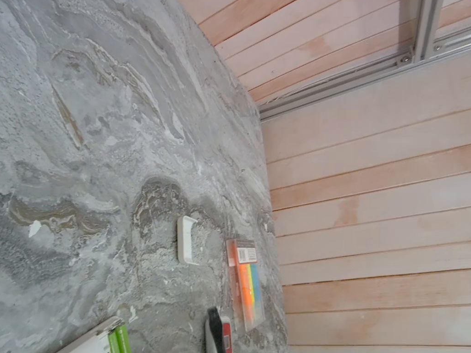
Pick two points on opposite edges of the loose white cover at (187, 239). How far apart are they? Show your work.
Actual size ≈ 5.6 cm
Edges: (187, 216), (187, 263)
Apparent size = 263 - 216 = 47 px
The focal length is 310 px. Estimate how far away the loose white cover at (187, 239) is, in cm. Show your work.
Depth = focal length × actual size / apparent size = 310 × 5.6 / 47 = 36.9 cm
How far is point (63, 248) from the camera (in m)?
0.237
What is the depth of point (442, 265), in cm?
65.0
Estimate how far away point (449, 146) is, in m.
0.672
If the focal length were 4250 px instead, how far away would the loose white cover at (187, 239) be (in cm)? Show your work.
Depth = focal length × actual size / apparent size = 4250 × 5.6 / 47 = 506.4 cm
